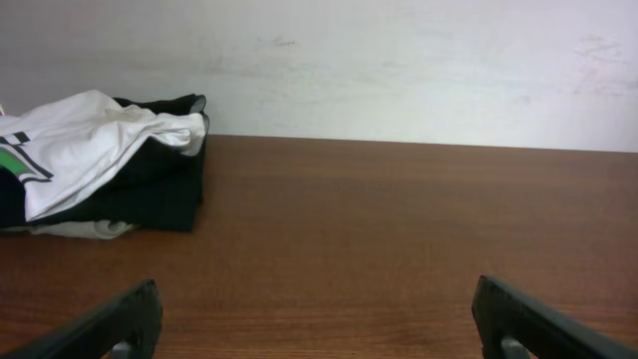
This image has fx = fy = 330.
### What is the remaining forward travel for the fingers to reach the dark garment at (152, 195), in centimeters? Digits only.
25.6

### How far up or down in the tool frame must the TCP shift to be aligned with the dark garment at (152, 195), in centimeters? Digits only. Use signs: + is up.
-10.8

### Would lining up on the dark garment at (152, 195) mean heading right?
no

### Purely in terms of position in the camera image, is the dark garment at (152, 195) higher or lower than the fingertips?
higher

